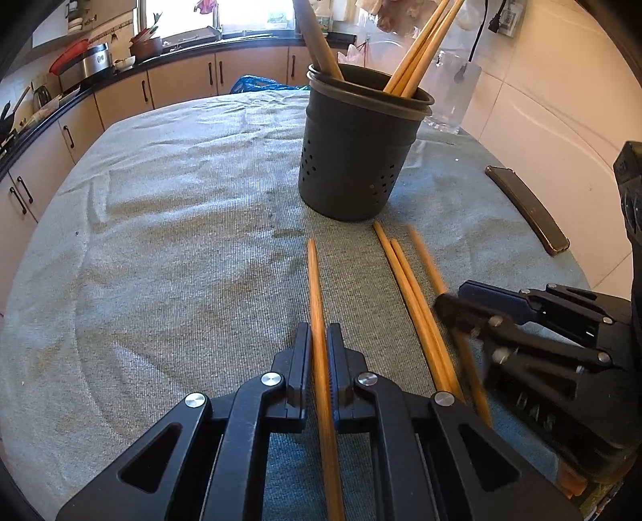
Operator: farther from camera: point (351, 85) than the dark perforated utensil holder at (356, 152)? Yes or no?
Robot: No
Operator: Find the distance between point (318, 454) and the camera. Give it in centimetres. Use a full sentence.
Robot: Looking through the camera, point (318, 454) is about 9.5 centimetres away.
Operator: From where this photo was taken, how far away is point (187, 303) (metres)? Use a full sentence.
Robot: The z-distance from the camera to point (187, 303) is 0.132 metres.
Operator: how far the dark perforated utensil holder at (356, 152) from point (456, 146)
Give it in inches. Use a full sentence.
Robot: The Euclidean distance from the dark perforated utensil holder at (356, 152) to point (456, 146) measures 11.9 inches.
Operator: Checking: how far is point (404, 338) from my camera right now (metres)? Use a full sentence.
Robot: The distance from the camera to point (404, 338) is 0.136 metres.
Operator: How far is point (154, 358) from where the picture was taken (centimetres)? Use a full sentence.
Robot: Seen from the camera, point (154, 358) lies at a depth of 10.9 centimetres.
